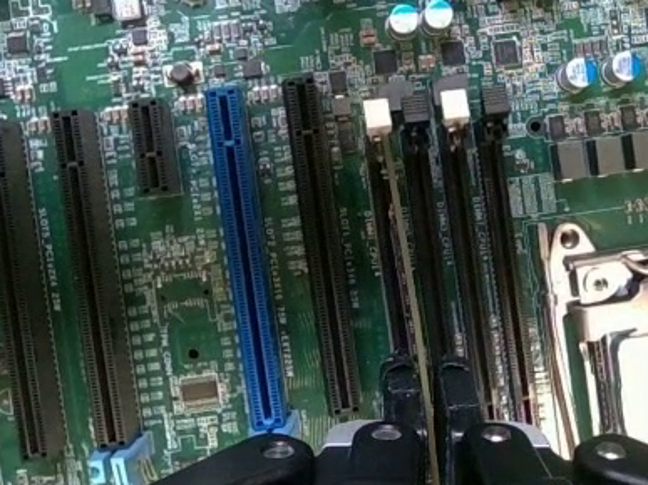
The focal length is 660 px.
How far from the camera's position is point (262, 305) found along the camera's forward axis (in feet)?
0.57

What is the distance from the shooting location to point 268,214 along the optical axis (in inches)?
7.20

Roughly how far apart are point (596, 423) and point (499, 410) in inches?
1.06

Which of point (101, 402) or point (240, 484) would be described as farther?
point (101, 402)

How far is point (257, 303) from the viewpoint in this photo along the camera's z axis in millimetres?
174

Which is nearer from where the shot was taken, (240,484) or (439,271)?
(240,484)

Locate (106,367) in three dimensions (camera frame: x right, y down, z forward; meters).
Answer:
(-0.056, 0.032, 0.178)

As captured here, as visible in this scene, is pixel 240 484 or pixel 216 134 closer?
pixel 240 484

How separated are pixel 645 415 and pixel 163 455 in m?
0.13

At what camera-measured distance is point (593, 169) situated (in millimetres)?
174

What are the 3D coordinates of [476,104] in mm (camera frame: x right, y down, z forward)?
(41, -37, 174)

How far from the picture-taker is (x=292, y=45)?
0.589 ft

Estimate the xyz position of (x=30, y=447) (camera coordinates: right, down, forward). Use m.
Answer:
(-0.076, 0.053, 0.181)

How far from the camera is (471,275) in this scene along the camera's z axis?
0.18 m

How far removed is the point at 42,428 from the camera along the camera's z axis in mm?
180

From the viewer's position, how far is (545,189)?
179 millimetres

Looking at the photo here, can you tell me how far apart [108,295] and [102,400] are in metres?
0.03

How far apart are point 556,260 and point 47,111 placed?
146 mm

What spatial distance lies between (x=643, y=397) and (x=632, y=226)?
46 millimetres

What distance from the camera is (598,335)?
175mm

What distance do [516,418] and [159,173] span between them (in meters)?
0.12
